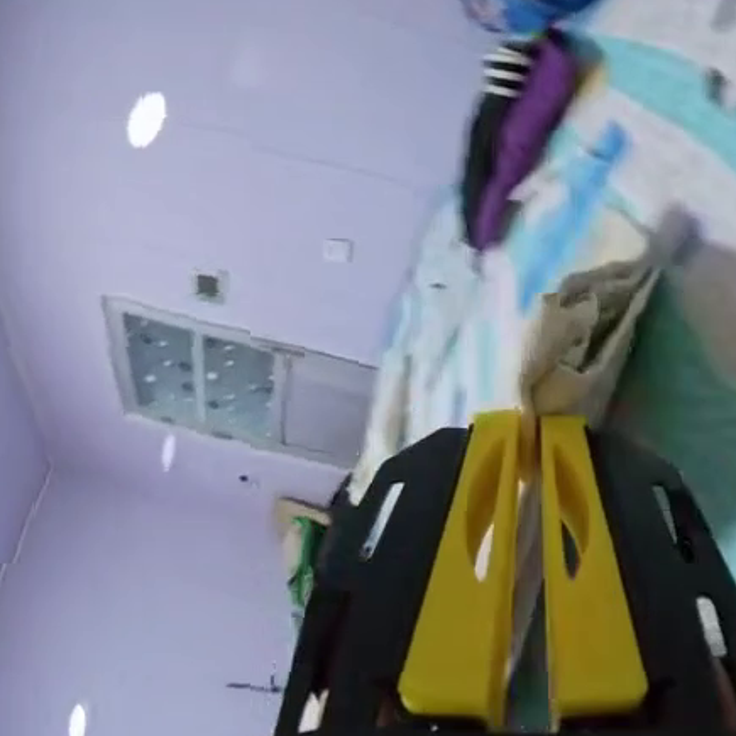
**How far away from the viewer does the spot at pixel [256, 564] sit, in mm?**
About 3222 mm.

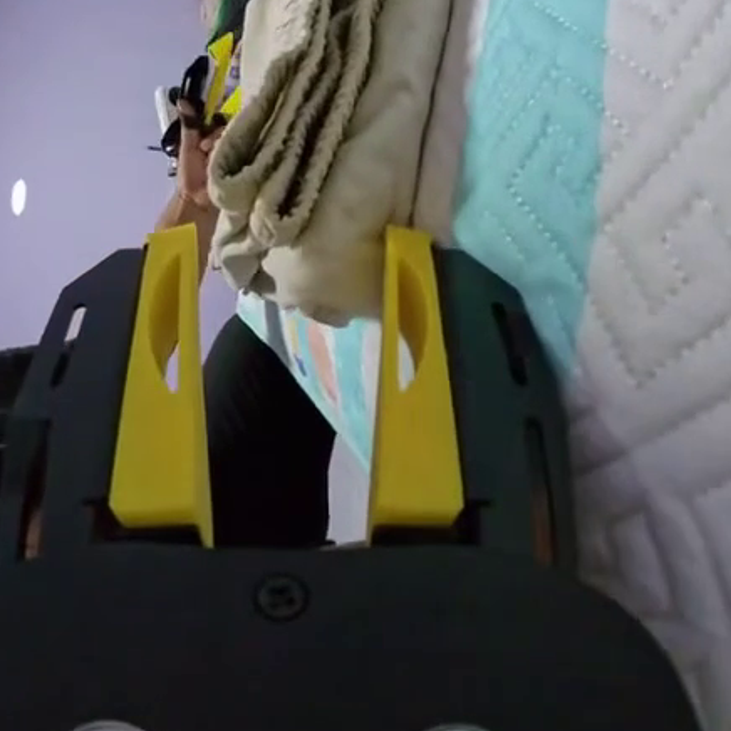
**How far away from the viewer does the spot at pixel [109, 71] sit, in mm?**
About 2308 mm.

